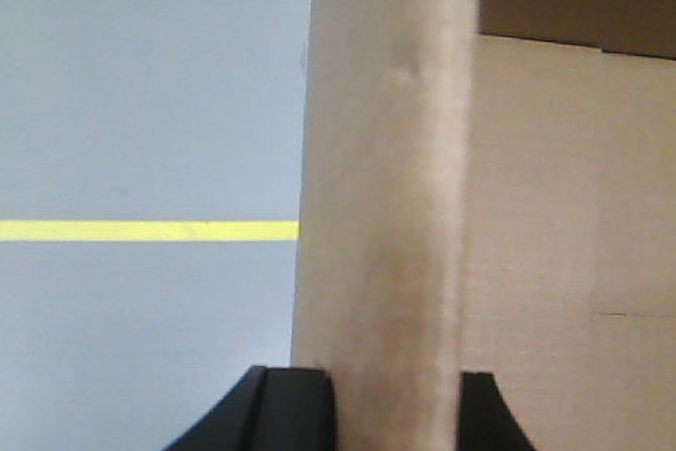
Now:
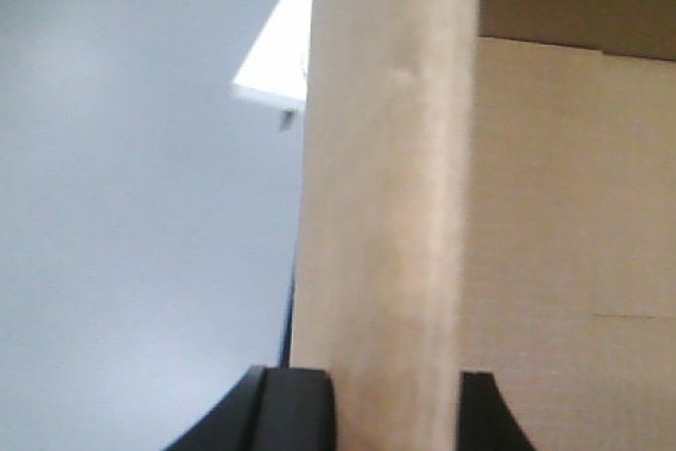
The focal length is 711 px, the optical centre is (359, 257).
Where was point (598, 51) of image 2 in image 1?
[597, 49]
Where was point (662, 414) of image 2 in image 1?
[658, 410]
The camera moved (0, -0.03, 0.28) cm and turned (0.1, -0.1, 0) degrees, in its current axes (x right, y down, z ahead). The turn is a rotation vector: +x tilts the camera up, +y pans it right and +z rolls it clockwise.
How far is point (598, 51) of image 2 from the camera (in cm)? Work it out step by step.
Same point in image 1: (597, 49)
Lens distortion: small
Corrected for the turn = (597, 49) rotated by (-0.1, 0.1, 0) degrees = (598, 50)
Disparity in y = 50 − 51 = -1 px, too small to triangulate
Depth ≈ 36.1 cm
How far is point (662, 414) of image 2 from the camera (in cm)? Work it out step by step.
Same point in image 1: (658, 410)
Lens distortion: small
Corrected for the turn = (658, 410) rotated by (-0.1, 0.1, 0) degrees = (660, 411)
Disparity in y = 411 − 414 = -3 px, too small to triangulate
Depth ≈ 33.3 cm
